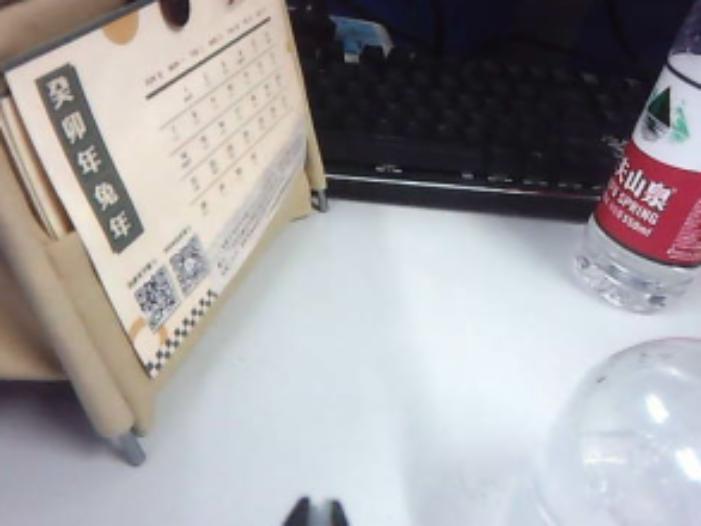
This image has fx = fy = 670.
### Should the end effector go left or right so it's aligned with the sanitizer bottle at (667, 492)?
right

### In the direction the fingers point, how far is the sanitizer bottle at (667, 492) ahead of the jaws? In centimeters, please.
6

